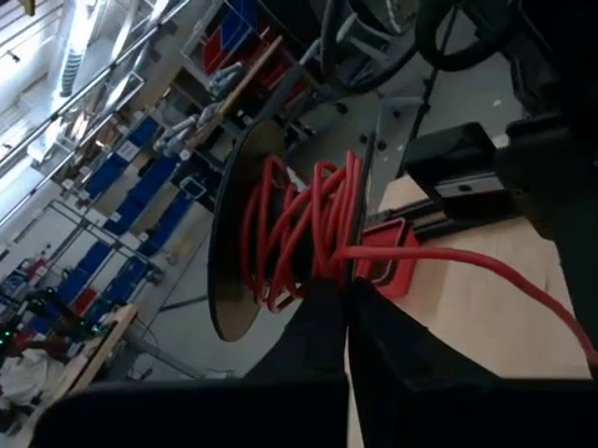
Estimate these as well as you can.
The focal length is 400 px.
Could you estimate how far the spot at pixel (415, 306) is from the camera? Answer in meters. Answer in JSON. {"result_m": 0.53}
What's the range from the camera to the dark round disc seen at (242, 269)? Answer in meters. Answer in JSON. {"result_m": 0.11}
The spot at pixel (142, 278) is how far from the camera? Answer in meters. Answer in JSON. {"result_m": 5.11}
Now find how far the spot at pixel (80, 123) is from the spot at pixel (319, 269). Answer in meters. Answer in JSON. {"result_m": 5.92}
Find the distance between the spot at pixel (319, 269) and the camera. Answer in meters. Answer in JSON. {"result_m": 0.10}
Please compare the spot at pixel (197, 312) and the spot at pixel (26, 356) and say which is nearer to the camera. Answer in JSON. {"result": "spot at pixel (26, 356)"}
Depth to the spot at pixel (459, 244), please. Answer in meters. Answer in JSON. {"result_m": 0.54}
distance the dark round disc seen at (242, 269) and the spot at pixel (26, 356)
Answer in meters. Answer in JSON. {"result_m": 3.51}
